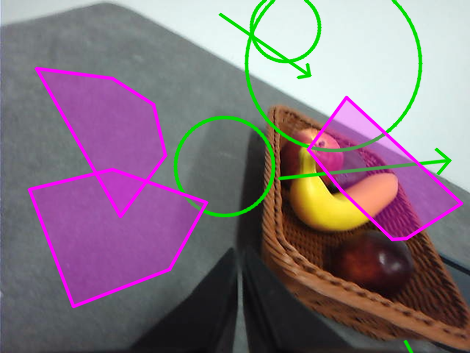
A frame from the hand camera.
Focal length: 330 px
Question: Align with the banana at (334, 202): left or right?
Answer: right

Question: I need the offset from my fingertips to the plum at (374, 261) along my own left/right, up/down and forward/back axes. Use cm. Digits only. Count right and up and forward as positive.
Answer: [+11.0, -9.2, +13.1]

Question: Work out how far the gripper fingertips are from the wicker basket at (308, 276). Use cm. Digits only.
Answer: 11.7

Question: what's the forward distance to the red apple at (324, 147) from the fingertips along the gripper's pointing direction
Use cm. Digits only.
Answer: 25.0

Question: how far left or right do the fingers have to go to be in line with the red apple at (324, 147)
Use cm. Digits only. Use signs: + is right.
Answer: +9.1

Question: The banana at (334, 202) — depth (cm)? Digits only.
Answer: 32.9

